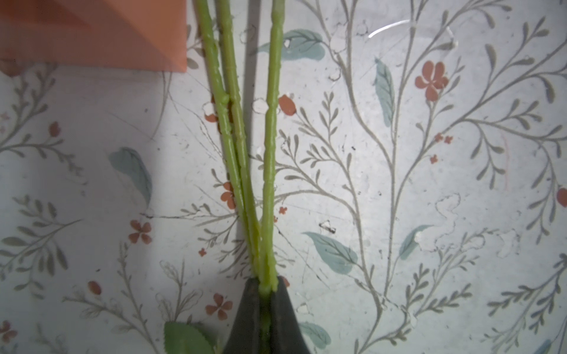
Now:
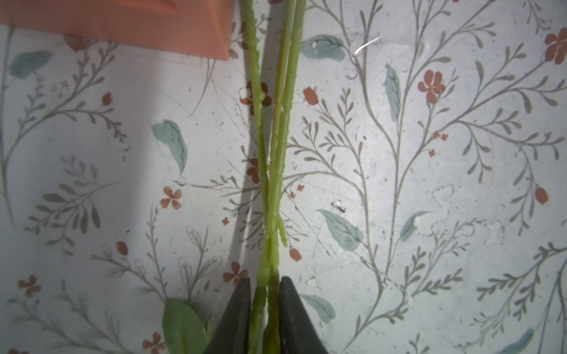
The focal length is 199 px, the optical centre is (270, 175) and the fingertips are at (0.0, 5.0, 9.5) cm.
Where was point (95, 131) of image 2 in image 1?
[47, 166]
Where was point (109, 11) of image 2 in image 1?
[23, 32]
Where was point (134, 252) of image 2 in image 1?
[108, 291]
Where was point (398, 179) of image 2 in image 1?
[395, 192]
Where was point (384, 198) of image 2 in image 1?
[379, 214]
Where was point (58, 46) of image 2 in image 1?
out of view
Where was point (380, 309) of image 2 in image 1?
[380, 331]
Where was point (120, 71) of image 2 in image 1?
[64, 96]
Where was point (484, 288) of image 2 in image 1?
[496, 302]
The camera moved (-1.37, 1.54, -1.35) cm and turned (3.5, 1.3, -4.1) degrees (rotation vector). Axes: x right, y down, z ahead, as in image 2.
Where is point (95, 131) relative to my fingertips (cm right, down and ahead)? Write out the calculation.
Same point in image 1: (47, 166)
Lens distortion: small
Corrected for the turn = (47, 166) rotated by (-3.5, -1.3, 4.1) degrees = (38, 162)
Disparity in x = 38 - 95 = -57 px
Pixels from centre = 38 - 270 = -232 px
Depth = (focal length * move right - pixels from centre * move ahead) / disparity = (199 * (-1.37) - (-232) * (-1.35)) / (-57) = (-272.63 - 313.2) / (-57) = -585.83 / (-57) = 10.3 cm
Right of the camera ≈ -9.0 cm
Down from the camera ≈ -2.1 cm
Offset = (right, down, depth) - fingertips = (-9.0, -2.1, 10.3) - (0.0, 5.0, 9.5) = (-9.0, -7.1, 0.8) cm
Between the fingers? no
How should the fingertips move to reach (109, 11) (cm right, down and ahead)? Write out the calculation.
Same point in image 1: (23, 32)
Lens distortion: small
Corrected for the turn = (23, 32) rotated by (-3.5, -1.3, 4.1) degrees = (33, 29)
Disparity in x = 33 - 109 = -76 px
Pixels from centre = 33 - 270 = -237 px
Depth = (focal length * move right - pixels from centre * move ahead) / disparity = (199 * (-1.37) - (-237) * (-1.35)) / (-76) = (-272.63 - 319.95) / (-76) = -592.58 / (-76) = 7.8 cm
Right of the camera ≈ -6.3 cm
Down from the camera ≈ -6.1 cm
Offset = (right, down, depth) - fingertips = (-6.3, -6.1, 7.8) - (0.0, 5.0, 9.5) = (-6.3, -11.1, -1.7) cm
Between the fingers? no
